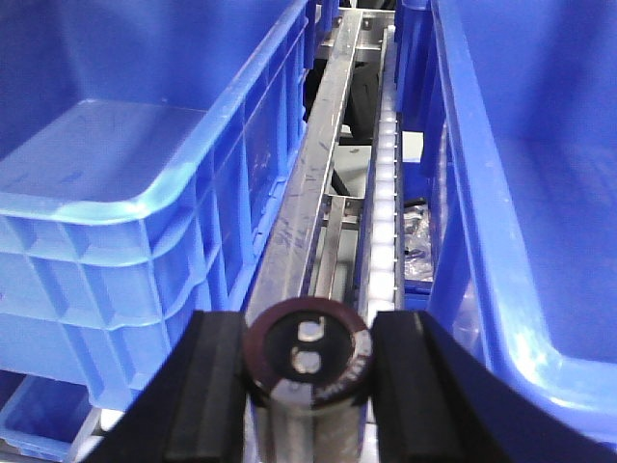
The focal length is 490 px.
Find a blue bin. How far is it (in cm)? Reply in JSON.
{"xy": [152, 125], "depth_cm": 59.5}
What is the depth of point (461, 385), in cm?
8.0
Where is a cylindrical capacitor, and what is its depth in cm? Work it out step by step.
Position in the image: (307, 347)
Edges: (252, 380), (365, 380)
Apparent size = 365 − 252 = 113 px
Real size ≈ 2.1 cm
Distance = focal length × real size / apparent size = 490 × 2.1 / 113 = 9.1 cm
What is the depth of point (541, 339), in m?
0.129
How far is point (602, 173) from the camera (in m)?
0.515
